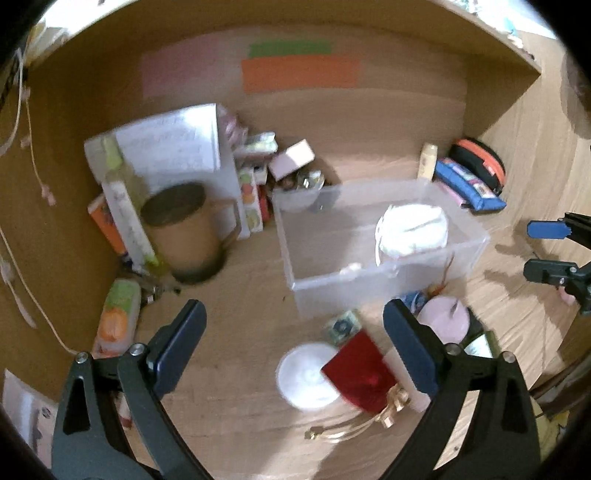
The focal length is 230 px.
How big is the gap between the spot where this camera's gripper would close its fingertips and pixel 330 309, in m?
0.107

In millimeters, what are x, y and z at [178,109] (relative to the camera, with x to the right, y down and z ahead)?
(-196, -216, 299)

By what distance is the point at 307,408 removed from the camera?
0.460 ft

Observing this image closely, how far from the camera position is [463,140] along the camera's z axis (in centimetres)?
38.1

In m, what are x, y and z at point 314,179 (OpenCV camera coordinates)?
(0.031, -0.098, 0.367)

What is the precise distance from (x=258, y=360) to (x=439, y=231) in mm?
235

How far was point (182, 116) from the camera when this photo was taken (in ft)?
0.595

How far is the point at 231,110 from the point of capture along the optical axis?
1.072ft

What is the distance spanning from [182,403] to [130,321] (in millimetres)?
123

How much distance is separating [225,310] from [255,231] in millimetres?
145

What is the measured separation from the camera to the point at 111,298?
21.8cm

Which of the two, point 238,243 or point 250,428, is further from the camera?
point 238,243

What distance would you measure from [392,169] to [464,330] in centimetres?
39.0

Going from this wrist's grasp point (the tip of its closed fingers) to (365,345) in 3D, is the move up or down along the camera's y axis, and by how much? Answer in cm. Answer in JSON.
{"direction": "down", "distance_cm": 6.1}

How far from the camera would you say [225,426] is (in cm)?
14.5

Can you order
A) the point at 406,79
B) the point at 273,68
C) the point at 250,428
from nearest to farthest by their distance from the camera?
the point at 250,428 → the point at 273,68 → the point at 406,79

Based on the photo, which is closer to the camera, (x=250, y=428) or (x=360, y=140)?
(x=250, y=428)

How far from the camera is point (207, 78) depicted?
280mm

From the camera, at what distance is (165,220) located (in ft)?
0.682

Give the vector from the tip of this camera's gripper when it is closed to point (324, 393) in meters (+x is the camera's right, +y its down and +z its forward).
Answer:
(0.023, 0.088, 0.019)

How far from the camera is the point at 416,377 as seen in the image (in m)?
0.067

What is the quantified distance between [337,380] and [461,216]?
0.270 meters

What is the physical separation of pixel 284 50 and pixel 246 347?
42.7 cm

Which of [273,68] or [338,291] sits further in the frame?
[273,68]

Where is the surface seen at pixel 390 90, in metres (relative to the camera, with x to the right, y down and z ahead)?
(0.188, -0.293, 0.350)

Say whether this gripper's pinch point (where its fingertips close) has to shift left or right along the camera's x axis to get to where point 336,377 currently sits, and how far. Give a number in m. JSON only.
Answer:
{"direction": "right", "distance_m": 0.032}

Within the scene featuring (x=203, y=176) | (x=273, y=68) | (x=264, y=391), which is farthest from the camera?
(x=273, y=68)
